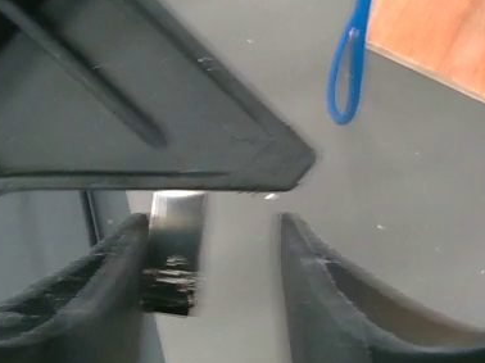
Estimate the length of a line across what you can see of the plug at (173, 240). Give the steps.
Actual span ~ 3.0 cm
Endpoints: (165, 313), (179, 192)
Span in pixels = sqrt((179 - 165)**2 + (313 - 192)**2) = 122 px
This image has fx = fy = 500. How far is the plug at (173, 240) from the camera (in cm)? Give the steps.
Depth = focal length * actual span / span in pixels = 500 * 3.0 / 122 = 12.3 cm
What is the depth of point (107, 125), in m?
0.12
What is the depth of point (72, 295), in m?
0.09
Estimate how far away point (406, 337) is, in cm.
7.0
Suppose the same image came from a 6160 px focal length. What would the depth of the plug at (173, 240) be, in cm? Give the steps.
Depth = focal length * actual span / span in pixels = 6160 * 3.0 / 122 = 151.5 cm
